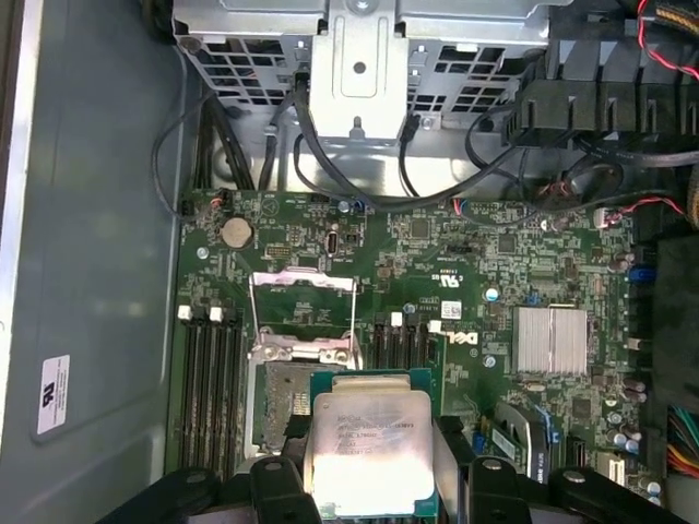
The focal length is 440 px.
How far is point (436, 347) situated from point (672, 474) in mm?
162

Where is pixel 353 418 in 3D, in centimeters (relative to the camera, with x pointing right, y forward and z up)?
(0.2, 15.5, -5.4)

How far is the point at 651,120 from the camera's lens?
8.64 inches

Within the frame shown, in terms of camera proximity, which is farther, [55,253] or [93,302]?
[93,302]

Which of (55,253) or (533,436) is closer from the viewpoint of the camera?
(55,253)

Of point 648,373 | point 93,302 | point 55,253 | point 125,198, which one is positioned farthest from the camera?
point 648,373

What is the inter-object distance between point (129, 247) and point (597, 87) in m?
0.259

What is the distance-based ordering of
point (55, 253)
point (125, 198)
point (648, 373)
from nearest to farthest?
point (55, 253)
point (125, 198)
point (648, 373)

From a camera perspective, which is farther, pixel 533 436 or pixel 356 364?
pixel 356 364

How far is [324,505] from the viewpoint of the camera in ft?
0.492

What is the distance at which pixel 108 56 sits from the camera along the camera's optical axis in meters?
0.201

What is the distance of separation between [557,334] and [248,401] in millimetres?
204

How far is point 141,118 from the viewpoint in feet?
0.782

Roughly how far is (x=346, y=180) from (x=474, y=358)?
14.3 cm

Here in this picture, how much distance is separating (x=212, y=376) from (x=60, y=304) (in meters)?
0.129

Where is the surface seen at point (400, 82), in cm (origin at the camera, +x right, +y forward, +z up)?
(2.6, 21.4, 9.1)

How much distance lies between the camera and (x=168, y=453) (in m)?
0.284

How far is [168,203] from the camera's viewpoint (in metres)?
0.265

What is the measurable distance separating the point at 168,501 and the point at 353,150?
0.839ft

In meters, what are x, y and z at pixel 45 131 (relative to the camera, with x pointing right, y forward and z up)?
(-0.109, 0.155, 0.049)

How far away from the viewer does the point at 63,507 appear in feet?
0.627

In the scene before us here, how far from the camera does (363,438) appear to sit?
0.153m

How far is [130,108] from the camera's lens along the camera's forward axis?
0.225 meters
